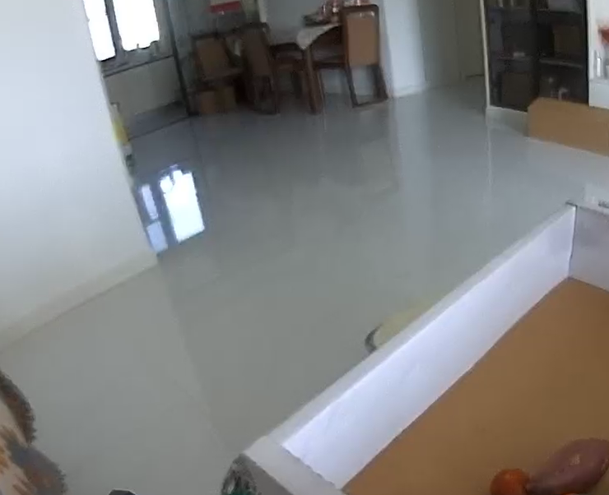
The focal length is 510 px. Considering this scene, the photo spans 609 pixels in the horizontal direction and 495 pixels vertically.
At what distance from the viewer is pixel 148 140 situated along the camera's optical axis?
4.595m

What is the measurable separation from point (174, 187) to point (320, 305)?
1.765 meters

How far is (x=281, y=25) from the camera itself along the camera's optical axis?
17.554 feet

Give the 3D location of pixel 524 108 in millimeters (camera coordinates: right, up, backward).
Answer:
(1502, 1038, -3261)

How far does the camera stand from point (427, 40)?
14.711 ft

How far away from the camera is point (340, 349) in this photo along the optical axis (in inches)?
55.43

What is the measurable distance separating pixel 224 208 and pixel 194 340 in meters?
1.101

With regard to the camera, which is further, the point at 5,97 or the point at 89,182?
the point at 89,182

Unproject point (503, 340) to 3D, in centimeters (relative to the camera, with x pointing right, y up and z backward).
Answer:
(20.7, -9.2, -49.3)

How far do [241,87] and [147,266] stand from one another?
12.180 feet

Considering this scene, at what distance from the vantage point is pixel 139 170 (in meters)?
3.636

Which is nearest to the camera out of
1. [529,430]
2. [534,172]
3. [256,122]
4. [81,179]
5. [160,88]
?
[529,430]

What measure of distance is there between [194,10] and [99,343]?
468.1 centimetres

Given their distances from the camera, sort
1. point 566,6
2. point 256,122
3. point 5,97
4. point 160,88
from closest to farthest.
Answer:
point 5,97 → point 566,6 → point 256,122 → point 160,88

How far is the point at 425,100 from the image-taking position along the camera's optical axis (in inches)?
163.43

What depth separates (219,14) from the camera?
5362 mm

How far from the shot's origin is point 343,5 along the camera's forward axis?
14.774 ft

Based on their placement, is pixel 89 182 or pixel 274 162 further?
pixel 274 162

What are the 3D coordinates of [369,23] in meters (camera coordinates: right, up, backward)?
(0.523, 1.993, -4.133)

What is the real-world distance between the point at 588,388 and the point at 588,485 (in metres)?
0.133

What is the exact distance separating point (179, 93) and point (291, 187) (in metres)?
3.387

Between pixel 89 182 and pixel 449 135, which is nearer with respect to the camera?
pixel 89 182

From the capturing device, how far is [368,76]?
4397mm
